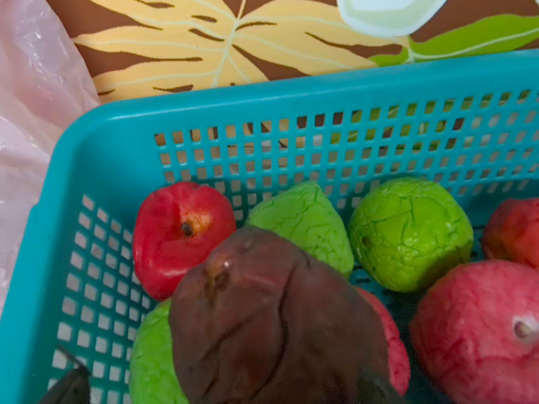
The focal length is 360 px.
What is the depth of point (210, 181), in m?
0.234
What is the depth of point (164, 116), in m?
0.201
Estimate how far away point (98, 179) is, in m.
0.202
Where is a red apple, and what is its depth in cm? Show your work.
Pixel: (184, 217)
Endpoints: (134, 271), (214, 190)
Size in the image = sqrt((214 - 134)^2 + (271 - 190)^2) = 114 px
Physical size: about 6.2 cm
Depth = focal length * physical size / size in the image = 360 * 6.2 / 114 = 19.6 cm
